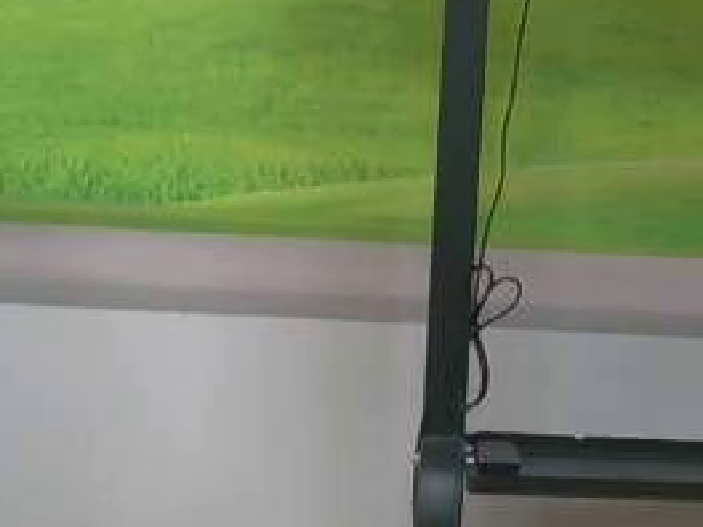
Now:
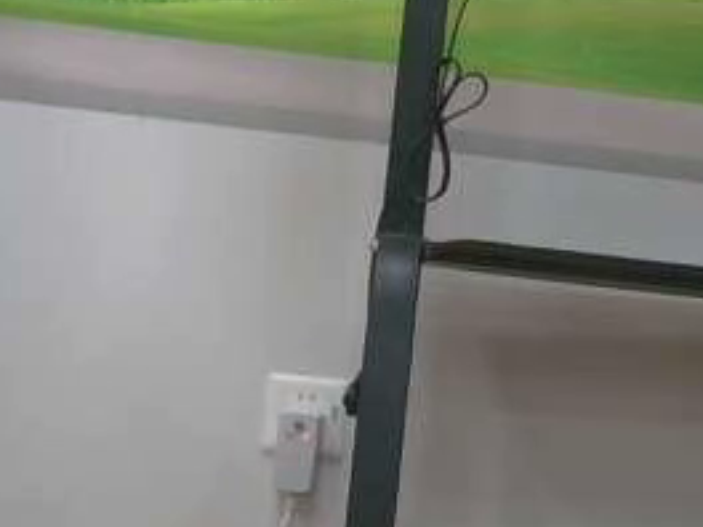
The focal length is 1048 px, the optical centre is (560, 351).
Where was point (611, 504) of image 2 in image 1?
out of view
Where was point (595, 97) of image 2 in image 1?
[632, 261]
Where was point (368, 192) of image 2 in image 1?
[410, 380]
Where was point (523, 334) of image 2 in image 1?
[572, 503]
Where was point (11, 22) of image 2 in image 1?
[53, 229]
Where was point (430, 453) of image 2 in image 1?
out of view
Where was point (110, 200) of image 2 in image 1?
[157, 397]
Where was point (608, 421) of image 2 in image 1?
out of view
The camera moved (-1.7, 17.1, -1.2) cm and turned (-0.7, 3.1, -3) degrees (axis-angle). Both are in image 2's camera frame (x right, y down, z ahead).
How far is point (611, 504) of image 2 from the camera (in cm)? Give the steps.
Same point in image 1: out of view, so can't triangulate
Depth ≈ 118.7 cm
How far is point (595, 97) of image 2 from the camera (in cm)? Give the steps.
Same point in image 1: (632, 261)
Lens distortion: small
Corrected for the turn = (632, 261) rotated by (0.7, -3.1, 3) degrees = (580, 251)
Parallax in y = 251 - 97 = 154 px
Pixels from centre = 251 - 351 = -100 px
Depth = (focal length × move down - pixels from centre × move ahead) / parallax = (1048 × 17.1 - (-100) × (-1.2)) / 154 = (17920.8 - 120) / 154 = 17800.8 / 154 = 115.6 cm
